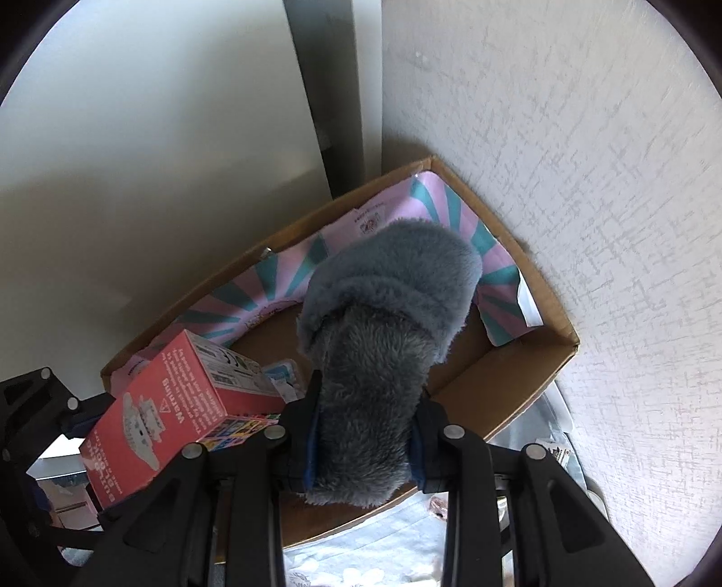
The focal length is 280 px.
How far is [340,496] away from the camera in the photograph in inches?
2.98

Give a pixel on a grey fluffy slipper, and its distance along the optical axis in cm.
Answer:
(384,316), 8.8 cm

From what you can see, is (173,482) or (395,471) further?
(395,471)

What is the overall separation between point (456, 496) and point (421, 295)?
6.2 centimetres

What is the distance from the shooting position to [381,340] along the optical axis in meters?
0.085

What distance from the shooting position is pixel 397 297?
0.289 feet

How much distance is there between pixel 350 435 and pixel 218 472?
0.135ft

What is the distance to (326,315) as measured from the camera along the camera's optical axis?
0.334 feet

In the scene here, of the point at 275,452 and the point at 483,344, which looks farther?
the point at 483,344

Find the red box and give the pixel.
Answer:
(153, 428)

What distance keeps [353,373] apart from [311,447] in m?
0.027

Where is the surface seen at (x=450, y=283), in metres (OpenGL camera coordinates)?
(0.031, 0.007, -0.094)

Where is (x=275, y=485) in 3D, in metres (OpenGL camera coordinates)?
(-0.022, -0.047, -0.058)

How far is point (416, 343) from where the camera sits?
0.286 feet

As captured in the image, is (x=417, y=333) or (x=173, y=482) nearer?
(x=173, y=482)

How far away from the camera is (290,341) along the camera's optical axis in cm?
23.9

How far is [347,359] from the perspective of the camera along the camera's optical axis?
8.6cm

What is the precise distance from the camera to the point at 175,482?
48 millimetres

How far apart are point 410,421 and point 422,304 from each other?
0.038m
